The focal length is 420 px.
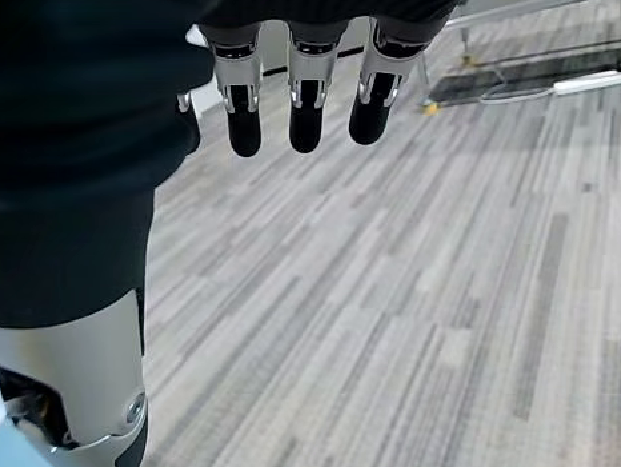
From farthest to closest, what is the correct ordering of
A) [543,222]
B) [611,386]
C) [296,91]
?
[543,222] → [611,386] → [296,91]

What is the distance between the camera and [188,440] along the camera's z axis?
0.86 m

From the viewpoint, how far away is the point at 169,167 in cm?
6.4

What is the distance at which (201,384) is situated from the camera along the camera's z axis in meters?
0.98

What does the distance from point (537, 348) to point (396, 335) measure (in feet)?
0.86

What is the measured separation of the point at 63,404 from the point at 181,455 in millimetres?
905

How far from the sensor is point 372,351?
0.92m

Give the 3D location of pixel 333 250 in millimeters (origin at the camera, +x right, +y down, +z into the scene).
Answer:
(69, 50, 1271)

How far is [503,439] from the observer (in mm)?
701

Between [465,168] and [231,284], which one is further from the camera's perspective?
[465,168]

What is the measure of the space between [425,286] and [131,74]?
103.7cm

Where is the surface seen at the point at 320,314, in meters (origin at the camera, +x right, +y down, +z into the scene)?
(0.024, 0.201, 1.060)

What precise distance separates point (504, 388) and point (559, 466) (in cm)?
13.9

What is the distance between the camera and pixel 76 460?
7.3 cm

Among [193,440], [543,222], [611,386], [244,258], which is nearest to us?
[611,386]

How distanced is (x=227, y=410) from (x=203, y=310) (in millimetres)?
385

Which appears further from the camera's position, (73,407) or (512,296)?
(512,296)

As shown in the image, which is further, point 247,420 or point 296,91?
point 247,420

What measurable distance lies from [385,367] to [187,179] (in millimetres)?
1674

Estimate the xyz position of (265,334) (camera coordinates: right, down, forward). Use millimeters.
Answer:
(-114, 253, 1062)

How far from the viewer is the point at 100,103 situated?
50 mm

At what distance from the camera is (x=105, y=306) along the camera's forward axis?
64mm

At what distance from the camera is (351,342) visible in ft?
3.14
